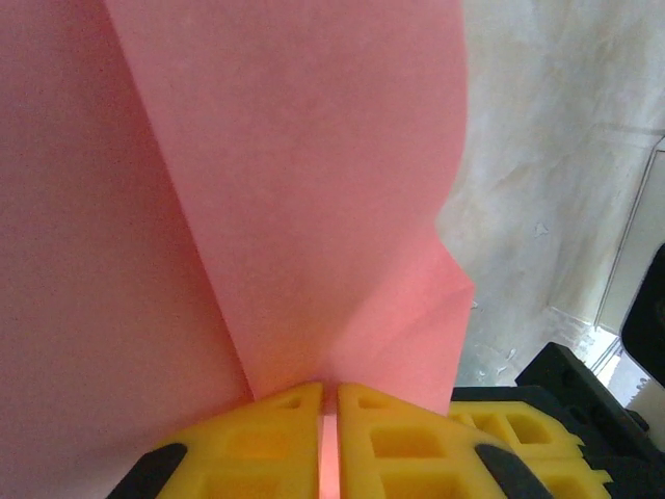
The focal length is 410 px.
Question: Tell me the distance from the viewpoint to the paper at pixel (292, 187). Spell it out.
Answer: Seven centimetres

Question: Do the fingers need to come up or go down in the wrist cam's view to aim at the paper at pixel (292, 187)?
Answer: Up

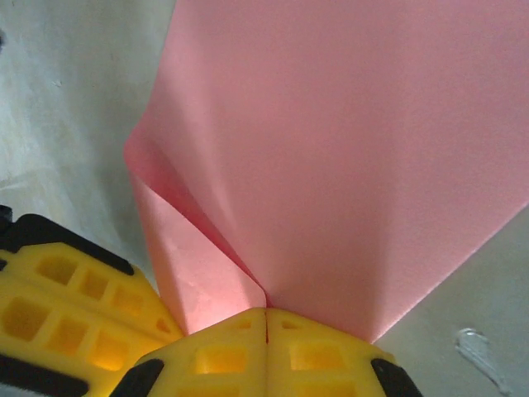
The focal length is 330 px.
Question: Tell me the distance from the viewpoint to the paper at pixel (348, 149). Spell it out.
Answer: Seven centimetres

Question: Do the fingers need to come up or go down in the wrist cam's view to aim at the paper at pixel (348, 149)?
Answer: Up

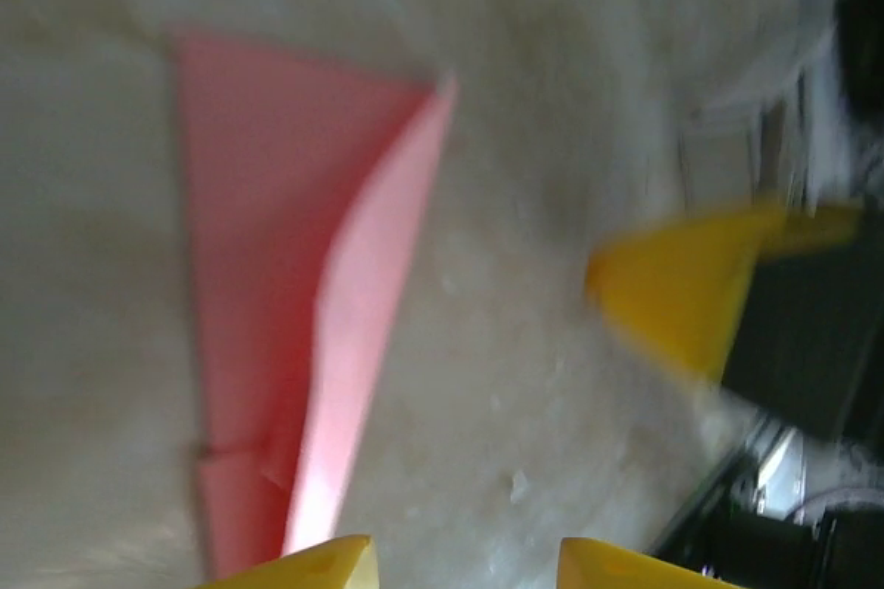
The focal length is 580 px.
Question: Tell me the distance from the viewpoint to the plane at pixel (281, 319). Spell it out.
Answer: Sixteen centimetres

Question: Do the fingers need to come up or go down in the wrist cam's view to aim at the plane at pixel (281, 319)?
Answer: Up

